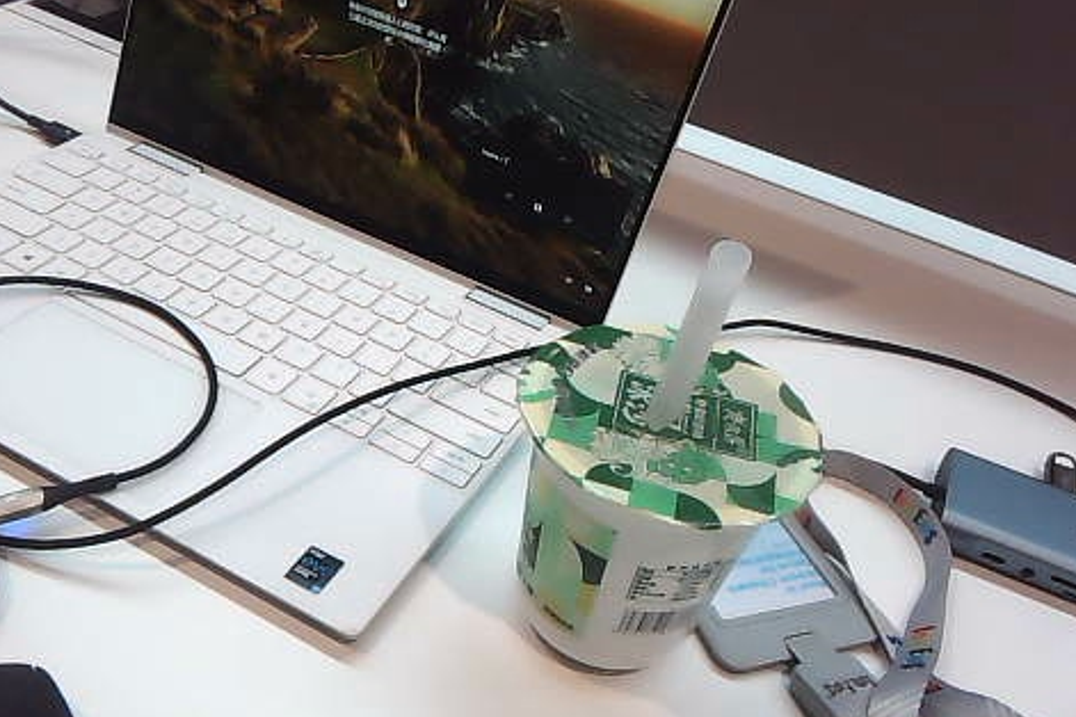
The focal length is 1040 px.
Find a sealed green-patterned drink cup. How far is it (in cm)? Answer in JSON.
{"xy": [647, 503], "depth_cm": 28.1}
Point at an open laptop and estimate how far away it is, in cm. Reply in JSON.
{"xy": [225, 272], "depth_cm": 48.3}
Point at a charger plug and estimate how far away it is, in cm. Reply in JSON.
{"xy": [19, 503], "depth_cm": 35.9}
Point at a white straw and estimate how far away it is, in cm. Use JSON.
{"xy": [700, 329], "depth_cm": 27.9}
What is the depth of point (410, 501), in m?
0.392
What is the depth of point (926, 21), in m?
0.542
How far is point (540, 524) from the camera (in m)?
0.324
